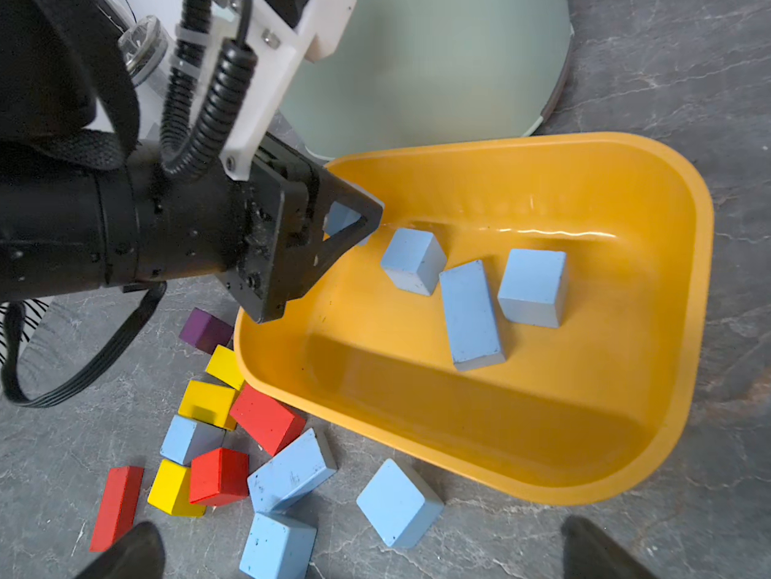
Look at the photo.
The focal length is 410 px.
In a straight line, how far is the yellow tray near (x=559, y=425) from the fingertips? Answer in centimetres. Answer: 15.8 centimeters.
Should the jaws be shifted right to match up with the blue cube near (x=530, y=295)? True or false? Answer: True.
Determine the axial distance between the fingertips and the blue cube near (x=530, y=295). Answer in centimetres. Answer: 13.7 centimeters.
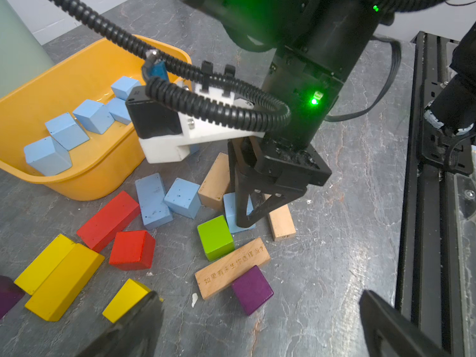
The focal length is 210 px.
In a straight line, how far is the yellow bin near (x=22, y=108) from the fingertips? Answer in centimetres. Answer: 36.7 centimeters.
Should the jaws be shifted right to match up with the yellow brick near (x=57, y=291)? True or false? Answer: False.
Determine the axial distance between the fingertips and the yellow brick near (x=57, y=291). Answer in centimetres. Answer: 6.8 centimeters.
